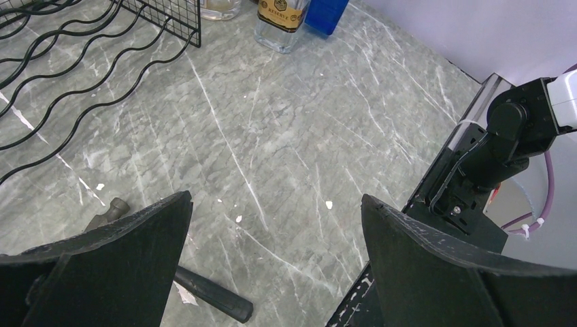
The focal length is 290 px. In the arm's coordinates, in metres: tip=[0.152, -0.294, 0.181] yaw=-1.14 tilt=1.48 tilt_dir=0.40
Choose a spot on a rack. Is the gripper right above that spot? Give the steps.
Rack: at (173, 13)
Going straight down, the gripper lands at: (236, 275)
Error right in the picture ~ -0.138 m
Error up in the picture ~ 0.372 m
Picture right, in the arm's axes = (cos(yaw), sin(yaw)) = (cos(-1.14), sin(-1.14)) = (0.418, -0.909)
Picture up, in the arm's axes = (-sin(yaw), cos(yaw)) = (0.909, 0.418)
Move = error right * picture right + error up * picture up = -0.138 * (0.418, -0.909) + 0.372 * (0.909, 0.418) = (0.280, 0.281) m
Goal = tip + move = (0.152, -0.294) + (0.280, 0.281) = (0.432, -0.013) m
Distance to move = sqrt(0.280**2 + 0.281**2) = 0.397 m
Lined up (within 0.02 m)? 0.397 >= 0.02, so no
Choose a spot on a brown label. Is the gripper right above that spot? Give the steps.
Brown label: at (277, 13)
Going straight down, the gripper lands at: (236, 275)
Error right in the picture ~ 0.011 m
Error up in the picture ~ 0.334 m
Picture right, in the arm's axes = (cos(yaw), sin(yaw)) = (cos(-1.14), sin(-1.14)) = (0.418, -0.909)
Picture up, in the arm's axes = (-sin(yaw), cos(yaw)) = (0.909, 0.418)
Move = error right * picture right + error up * picture up = 0.011 * (0.418, -0.909) + 0.334 * (0.909, 0.418) = (0.308, 0.130) m
Goal = tip + move = (0.152, -0.294) + (0.308, 0.130) = (0.460, -0.164) m
Distance to move = sqrt(0.308**2 + 0.130**2) = 0.334 m
Lined up (within 0.02 m)? 0.334 >= 0.02, so no
